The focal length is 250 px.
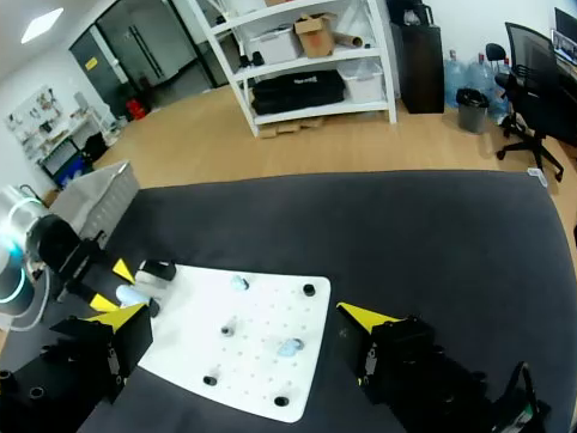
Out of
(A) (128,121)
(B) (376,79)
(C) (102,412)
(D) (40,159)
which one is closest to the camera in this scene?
(C) (102,412)

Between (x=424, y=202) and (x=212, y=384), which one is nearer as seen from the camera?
(x=212, y=384)

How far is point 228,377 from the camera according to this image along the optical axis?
222 mm

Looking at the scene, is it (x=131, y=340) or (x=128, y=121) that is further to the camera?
(x=128, y=121)

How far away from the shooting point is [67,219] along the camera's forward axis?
554 millimetres

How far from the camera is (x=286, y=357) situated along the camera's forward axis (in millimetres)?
228

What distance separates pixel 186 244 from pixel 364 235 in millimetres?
266

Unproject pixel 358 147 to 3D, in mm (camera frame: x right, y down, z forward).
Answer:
(473, -452, 1602)

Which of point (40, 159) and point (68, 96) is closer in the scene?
point (40, 159)

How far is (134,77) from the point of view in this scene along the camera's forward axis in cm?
309.4

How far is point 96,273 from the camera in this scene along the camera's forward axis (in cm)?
38.5

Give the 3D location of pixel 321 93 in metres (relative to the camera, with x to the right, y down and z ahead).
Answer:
(0.271, -0.919, 1.748)

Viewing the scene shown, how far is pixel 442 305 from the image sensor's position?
219 millimetres

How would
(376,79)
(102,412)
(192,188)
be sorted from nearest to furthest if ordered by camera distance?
(102,412) → (192,188) → (376,79)

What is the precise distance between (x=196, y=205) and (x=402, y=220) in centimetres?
33.9

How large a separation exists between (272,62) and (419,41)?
107.1 centimetres

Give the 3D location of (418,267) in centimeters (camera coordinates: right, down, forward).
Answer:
(14.8, 5.6, 25.6)

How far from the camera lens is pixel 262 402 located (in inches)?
7.81

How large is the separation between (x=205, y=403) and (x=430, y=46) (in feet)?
6.65

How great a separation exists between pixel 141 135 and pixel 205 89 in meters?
1.20

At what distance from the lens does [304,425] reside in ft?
0.58

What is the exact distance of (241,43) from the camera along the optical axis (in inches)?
69.28

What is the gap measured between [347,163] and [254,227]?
1.29m
